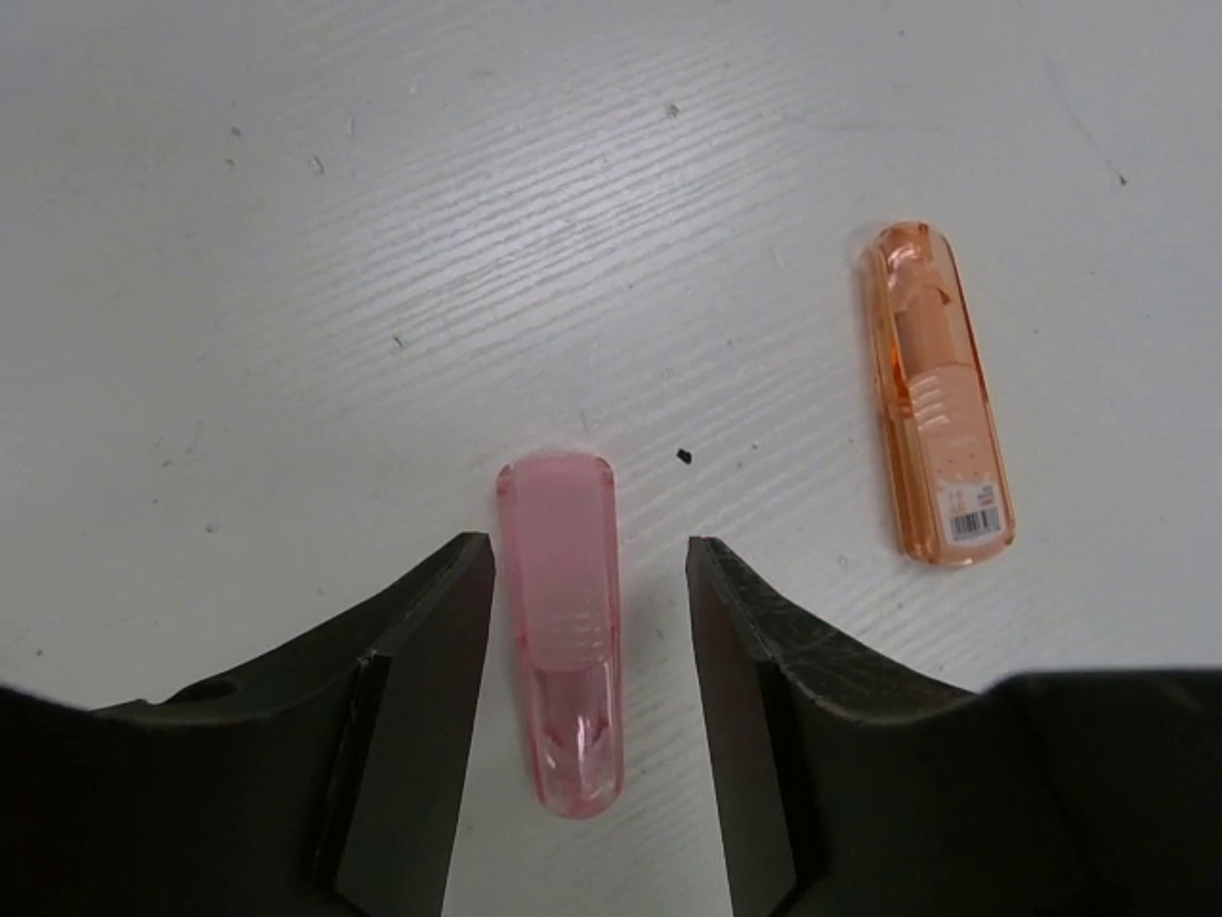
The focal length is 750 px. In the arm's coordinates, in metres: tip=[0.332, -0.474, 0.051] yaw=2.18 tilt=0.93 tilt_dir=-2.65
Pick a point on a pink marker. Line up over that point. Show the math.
Pink marker: pixel (558, 497)
Where the gripper would land: (577, 544)
Offset right in the picture ~ -0.004 m
Offset up in the picture ~ 0.011 m
Picture right, in the arm's axes = (cos(yaw), sin(yaw)) = (cos(2.18), sin(2.18)) = (-0.572, 0.820)
Picture up, in the arm's axes = (-sin(yaw), cos(yaw)) = (-0.820, -0.572)
Move = offset right * picture right + offset up * picture up = -0.004 * (-0.572, 0.820) + 0.011 * (-0.820, -0.572) = (-0.007, -0.010) m
Target = tip + move = (0.332, -0.474) + (-0.007, -0.010) = (0.325, -0.484) m
Distance to move = sqrt((-0.007)**2 + (-0.010)**2) = 0.012 m
Lined up before moving (within 0.02 m)? 0.012 < 0.02, so yes
